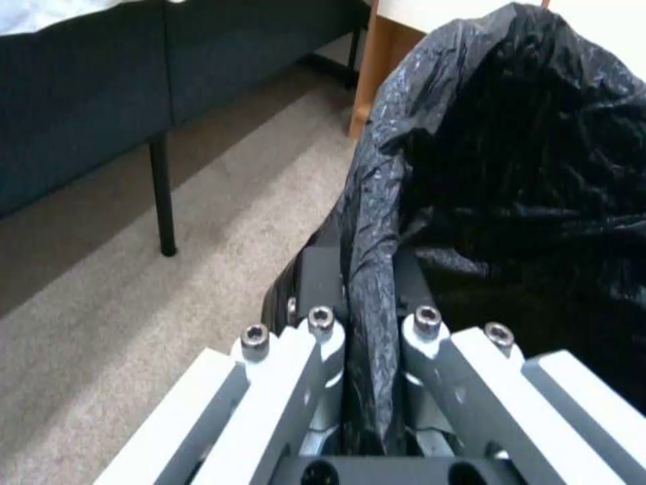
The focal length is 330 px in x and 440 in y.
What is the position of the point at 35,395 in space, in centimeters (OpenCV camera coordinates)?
(-36.0, 14.4, 40.8)

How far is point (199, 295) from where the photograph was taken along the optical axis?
55.2 centimetres

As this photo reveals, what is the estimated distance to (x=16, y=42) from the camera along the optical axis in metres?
0.276

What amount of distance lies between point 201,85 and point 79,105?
0.636 feet

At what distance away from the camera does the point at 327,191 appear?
823 mm

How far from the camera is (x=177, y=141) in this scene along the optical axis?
83.5 centimetres

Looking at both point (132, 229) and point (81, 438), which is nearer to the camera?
point (81, 438)

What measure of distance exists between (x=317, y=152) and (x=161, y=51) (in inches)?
21.86

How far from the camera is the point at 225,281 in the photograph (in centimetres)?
58.1

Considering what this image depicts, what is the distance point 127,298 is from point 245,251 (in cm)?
20.7

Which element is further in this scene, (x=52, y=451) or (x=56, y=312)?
(x=56, y=312)

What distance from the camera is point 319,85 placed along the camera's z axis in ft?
4.189

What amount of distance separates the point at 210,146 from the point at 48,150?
0.532 m

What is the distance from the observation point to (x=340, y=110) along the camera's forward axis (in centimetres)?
116.2

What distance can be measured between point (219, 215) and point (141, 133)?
0.265 metres

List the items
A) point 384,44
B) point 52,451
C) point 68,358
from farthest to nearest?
1. point 384,44
2. point 68,358
3. point 52,451

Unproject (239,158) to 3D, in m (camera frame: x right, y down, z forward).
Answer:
(-0.211, -0.159, 0.838)

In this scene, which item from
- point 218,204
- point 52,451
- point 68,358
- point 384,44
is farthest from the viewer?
point 384,44

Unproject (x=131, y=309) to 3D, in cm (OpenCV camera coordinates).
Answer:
(-29.8, 7.9, 50.9)

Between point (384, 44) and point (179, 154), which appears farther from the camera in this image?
point (384, 44)

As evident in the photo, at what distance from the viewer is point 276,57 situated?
2.272ft

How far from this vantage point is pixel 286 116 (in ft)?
3.419
